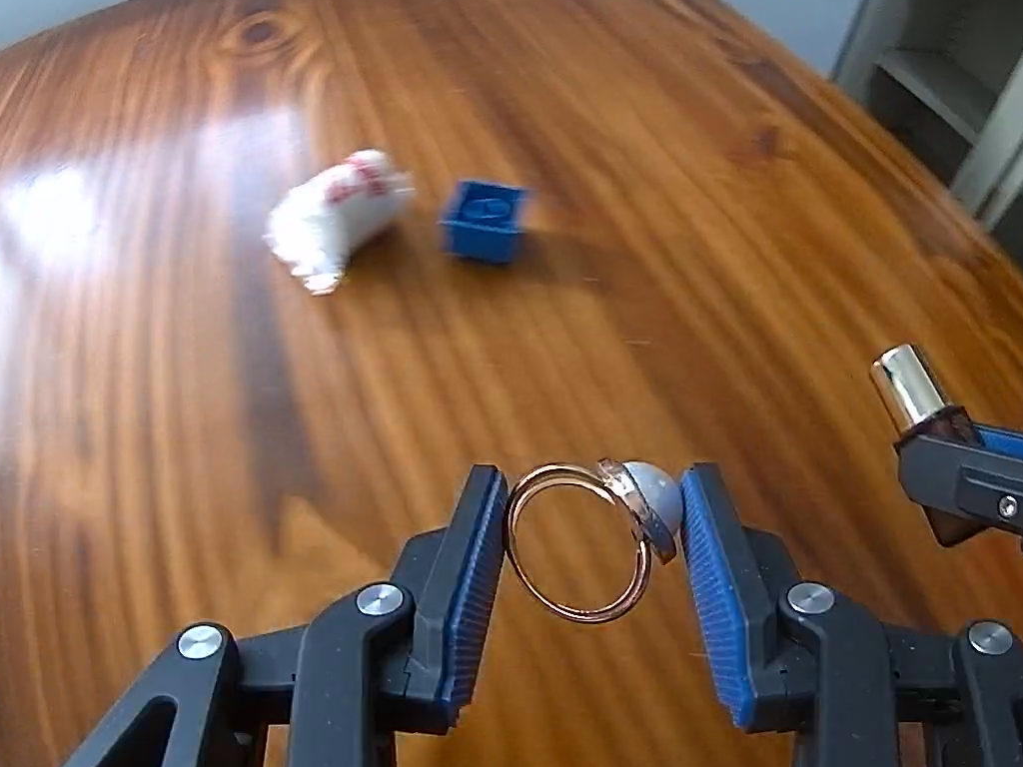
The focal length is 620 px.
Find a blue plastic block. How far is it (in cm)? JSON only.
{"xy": [484, 210], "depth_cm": 27.5}
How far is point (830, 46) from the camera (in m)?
1.08
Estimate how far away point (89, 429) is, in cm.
19.3
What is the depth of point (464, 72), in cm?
38.8
